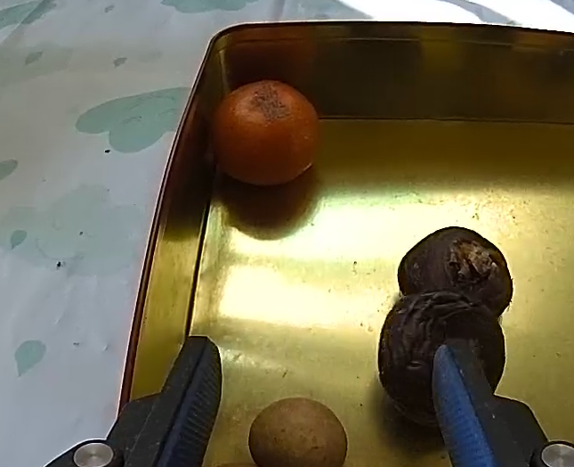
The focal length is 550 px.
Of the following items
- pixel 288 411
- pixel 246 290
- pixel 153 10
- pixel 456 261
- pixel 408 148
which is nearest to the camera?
pixel 288 411

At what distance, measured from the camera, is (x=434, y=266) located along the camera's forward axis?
0.16 metres

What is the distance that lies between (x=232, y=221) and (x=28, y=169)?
0.10 meters

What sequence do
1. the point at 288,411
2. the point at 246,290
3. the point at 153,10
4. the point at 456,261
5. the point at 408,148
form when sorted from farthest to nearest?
the point at 153,10
the point at 408,148
the point at 246,290
the point at 456,261
the point at 288,411

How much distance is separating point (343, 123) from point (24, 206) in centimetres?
14.3

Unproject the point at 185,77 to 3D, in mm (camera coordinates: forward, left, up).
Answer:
(267, 52, 78)

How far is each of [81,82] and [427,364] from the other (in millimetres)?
231

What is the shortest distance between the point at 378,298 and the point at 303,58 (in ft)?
0.33

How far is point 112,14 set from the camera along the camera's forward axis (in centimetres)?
32.1

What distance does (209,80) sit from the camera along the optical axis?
192mm

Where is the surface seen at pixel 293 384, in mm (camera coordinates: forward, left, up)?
(162, -2, -46)

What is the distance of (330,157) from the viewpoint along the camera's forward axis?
8.75 inches

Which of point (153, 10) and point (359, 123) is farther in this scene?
point (153, 10)

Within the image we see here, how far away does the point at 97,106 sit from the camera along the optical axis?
0.26 m

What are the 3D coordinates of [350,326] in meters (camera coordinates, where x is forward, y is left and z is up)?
(0.174, -0.020, -0.030)

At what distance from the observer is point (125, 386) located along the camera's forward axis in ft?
0.36

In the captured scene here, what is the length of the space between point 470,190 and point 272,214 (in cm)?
7.8

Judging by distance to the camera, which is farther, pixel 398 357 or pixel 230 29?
pixel 230 29

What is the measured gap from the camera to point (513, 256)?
0.614ft

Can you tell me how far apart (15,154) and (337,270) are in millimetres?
163

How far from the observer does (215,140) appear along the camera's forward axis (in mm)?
201

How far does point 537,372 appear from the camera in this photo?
158 millimetres

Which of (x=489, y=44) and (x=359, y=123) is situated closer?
(x=489, y=44)
